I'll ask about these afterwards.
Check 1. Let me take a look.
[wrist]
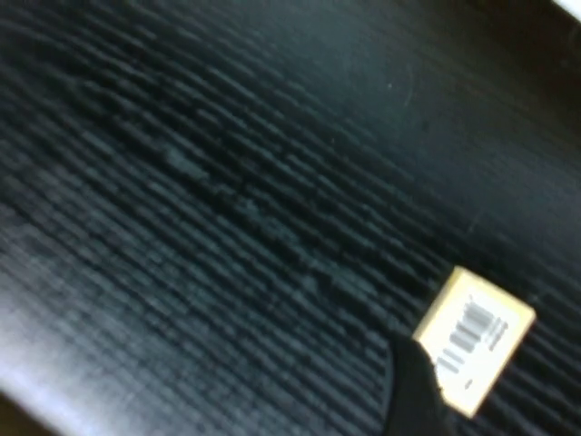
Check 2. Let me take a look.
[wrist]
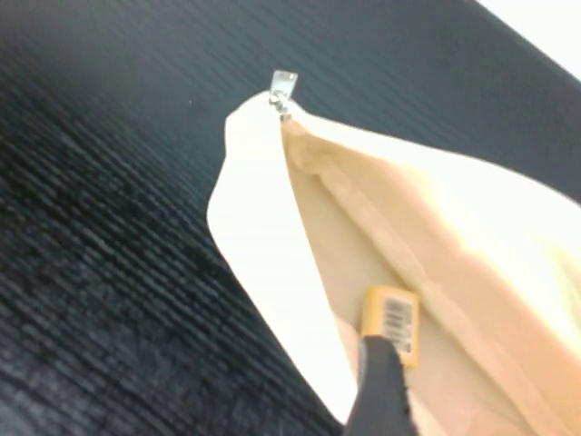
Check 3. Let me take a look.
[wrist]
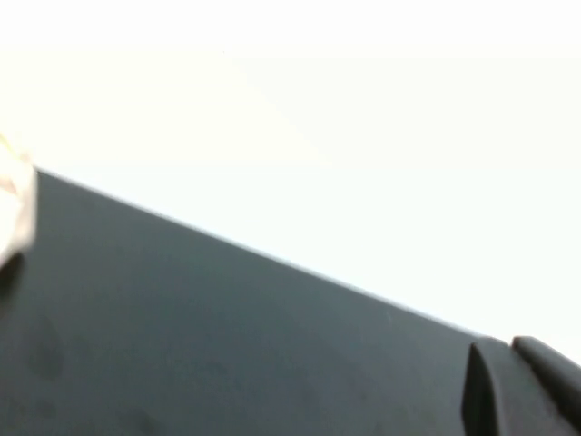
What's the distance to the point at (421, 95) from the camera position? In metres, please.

0.482 metres

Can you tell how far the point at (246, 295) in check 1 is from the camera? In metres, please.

0.168 metres

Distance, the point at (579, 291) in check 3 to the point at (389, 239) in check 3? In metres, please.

0.204 metres

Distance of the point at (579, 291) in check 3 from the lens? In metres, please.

0.567 metres

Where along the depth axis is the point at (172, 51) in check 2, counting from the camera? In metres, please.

0.278 metres

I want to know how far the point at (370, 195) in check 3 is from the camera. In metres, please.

0.529 metres

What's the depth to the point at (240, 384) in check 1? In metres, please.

0.167 metres

